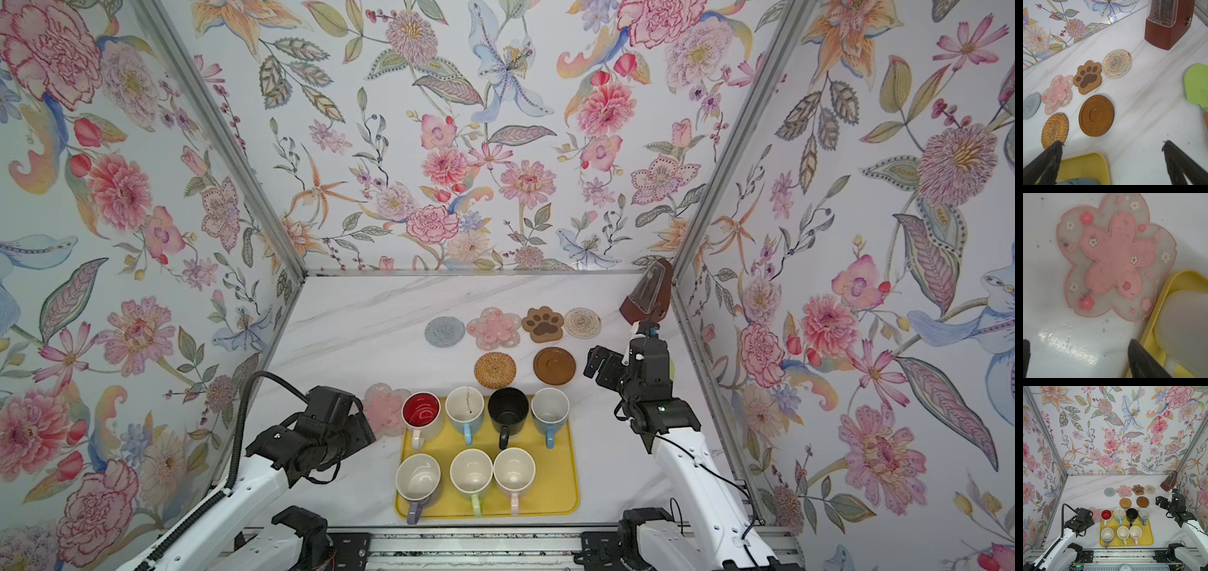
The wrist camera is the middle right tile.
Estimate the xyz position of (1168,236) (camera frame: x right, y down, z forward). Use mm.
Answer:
(67, -63, 199)

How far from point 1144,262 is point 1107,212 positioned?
7.5cm

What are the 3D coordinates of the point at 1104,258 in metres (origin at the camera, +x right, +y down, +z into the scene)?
(-0.014, -0.031, 0.161)

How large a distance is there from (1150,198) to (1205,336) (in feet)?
0.497

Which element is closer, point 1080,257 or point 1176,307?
point 1080,257

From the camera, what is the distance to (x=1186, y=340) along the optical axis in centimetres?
15.5

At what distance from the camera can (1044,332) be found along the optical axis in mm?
137

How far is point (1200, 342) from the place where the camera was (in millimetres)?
144

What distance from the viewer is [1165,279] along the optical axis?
7.99 inches

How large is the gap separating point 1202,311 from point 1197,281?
0.072m

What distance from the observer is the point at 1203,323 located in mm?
148

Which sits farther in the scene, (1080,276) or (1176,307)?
(1176,307)

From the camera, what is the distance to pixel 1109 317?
0.563 feet

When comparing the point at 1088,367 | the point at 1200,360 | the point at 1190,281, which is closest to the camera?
the point at 1200,360

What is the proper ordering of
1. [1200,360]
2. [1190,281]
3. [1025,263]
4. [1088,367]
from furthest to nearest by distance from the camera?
1. [1190,281]
2. [1088,367]
3. [1200,360]
4. [1025,263]

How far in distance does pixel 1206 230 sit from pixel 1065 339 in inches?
9.40

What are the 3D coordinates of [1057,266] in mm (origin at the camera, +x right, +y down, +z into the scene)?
(-63, -20, 136)

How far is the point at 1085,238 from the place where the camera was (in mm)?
147

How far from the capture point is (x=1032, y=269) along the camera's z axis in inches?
4.91

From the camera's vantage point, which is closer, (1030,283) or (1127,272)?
(1030,283)

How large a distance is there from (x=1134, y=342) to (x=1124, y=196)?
0.499 ft

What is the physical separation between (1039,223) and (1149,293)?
6.20 inches

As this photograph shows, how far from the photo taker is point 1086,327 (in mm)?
159
